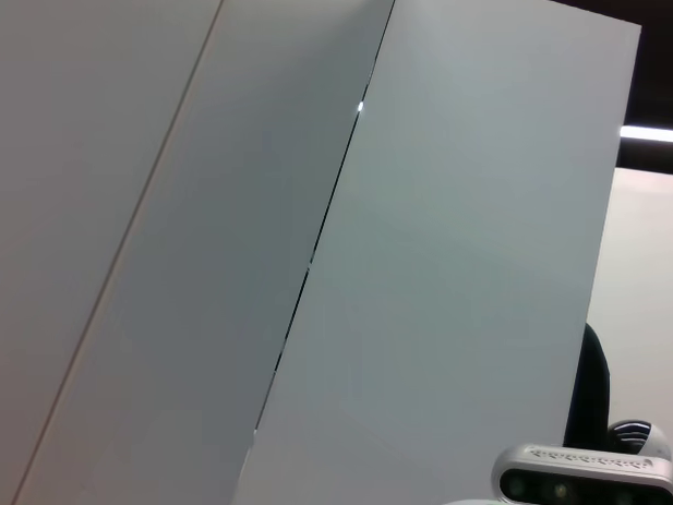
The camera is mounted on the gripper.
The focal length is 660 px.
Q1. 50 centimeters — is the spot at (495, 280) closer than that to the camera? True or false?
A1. false

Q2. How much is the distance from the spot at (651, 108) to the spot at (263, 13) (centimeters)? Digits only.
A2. 362.3

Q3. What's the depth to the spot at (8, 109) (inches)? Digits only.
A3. 16.7

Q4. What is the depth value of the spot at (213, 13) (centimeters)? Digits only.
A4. 61.4

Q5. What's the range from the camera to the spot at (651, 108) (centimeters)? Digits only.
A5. 376.9

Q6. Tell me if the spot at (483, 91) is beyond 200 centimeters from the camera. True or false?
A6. false

